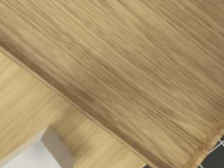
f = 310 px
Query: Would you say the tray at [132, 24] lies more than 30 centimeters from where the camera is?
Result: No
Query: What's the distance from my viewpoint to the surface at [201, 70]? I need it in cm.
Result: 22.6 centimeters
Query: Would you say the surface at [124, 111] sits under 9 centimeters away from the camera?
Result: No
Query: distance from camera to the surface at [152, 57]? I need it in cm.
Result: 22.3 centimeters
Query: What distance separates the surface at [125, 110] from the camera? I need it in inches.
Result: 8.8 inches
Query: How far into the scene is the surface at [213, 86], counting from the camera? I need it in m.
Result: 0.228 meters
